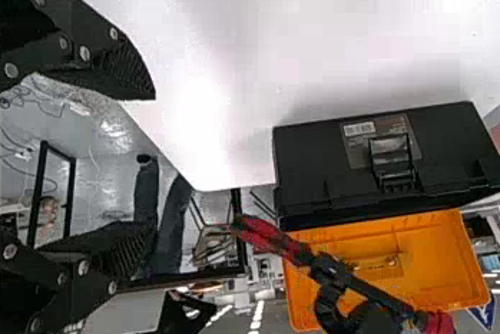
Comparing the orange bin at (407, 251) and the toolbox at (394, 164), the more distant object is the orange bin.
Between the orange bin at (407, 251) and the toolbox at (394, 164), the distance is 25.4 centimetres.
